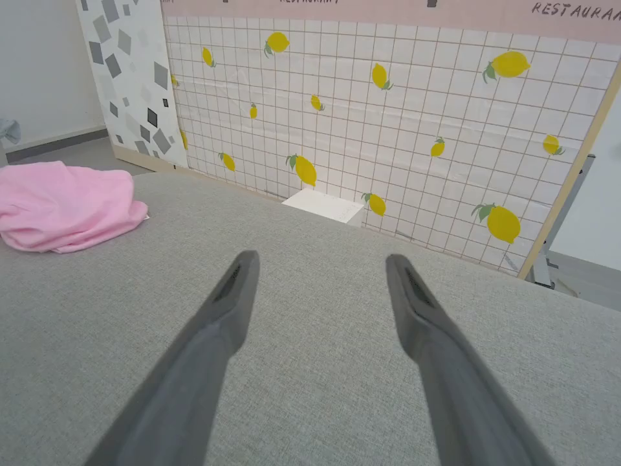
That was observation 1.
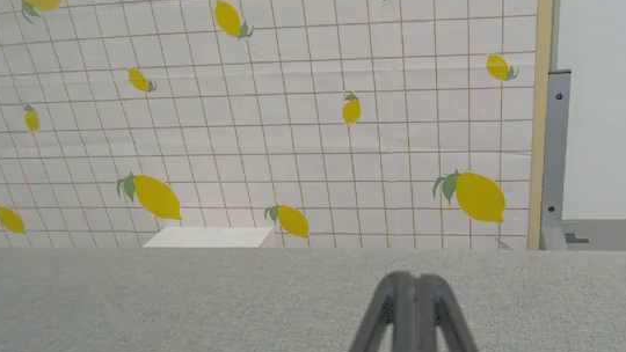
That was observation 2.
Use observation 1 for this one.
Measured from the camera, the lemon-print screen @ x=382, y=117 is 33.2 inches away.
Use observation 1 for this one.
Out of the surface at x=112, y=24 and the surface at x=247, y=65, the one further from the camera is the surface at x=112, y=24.
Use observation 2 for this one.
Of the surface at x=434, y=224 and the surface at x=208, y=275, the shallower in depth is the surface at x=208, y=275.
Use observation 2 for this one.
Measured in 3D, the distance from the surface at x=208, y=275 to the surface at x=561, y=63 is 30.8 inches.
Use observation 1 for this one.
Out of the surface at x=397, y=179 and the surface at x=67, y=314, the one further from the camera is the surface at x=397, y=179.
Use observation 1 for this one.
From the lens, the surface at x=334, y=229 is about 17.8 inches away.
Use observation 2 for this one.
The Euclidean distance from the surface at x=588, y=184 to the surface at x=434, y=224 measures 13.0 inches.
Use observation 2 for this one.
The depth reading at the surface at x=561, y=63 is 38.6 inches.
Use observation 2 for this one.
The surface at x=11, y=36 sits 42.1 inches from the camera.
